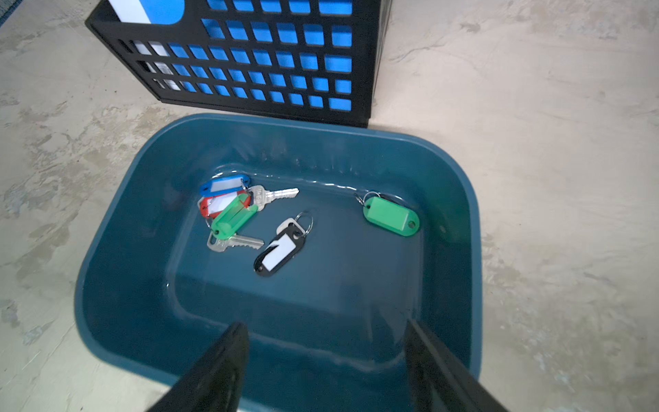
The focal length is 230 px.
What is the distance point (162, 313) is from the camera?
0.201 meters

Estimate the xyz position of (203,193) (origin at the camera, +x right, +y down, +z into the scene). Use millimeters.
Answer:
(-121, -10, 230)

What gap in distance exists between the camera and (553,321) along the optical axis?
17.3 centimetres

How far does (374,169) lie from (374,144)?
30 millimetres

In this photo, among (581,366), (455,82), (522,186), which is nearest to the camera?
(581,366)

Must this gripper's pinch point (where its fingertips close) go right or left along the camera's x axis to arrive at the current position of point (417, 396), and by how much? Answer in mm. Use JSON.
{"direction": "right", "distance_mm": 33}

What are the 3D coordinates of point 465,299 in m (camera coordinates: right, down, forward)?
(0.081, 0.052, 0.134)

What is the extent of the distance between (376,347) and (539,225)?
16.8 centimetres

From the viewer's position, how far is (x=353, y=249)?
20.4 centimetres

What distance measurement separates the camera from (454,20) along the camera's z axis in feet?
0.933

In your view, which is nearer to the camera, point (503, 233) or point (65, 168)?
point (503, 233)

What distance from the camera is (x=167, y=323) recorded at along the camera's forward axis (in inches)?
7.72

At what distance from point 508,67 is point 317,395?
0.341 meters

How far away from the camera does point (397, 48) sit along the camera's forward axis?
0.279m

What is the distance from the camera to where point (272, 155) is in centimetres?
21.7

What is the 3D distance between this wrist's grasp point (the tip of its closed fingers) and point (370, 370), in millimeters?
108

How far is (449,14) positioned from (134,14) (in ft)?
1.137

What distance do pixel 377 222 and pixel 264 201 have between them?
10.9cm

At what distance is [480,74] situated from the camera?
0.834 feet

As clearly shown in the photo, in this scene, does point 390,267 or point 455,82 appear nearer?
point 390,267

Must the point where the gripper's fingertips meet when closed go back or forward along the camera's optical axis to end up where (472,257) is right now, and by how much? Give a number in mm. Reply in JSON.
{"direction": "forward", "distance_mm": 41}

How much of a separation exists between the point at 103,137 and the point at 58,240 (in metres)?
0.120

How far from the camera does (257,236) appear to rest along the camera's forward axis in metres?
0.217

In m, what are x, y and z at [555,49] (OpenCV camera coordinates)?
(0.255, -0.159, 0.255)

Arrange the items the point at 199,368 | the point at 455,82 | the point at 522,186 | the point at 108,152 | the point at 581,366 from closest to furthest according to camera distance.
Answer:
the point at 199,368 → the point at 581,366 → the point at 522,186 → the point at 455,82 → the point at 108,152

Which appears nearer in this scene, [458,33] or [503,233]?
[503,233]

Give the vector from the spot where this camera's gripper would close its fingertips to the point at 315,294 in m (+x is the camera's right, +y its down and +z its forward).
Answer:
(-0.009, 0.020, 0.100)
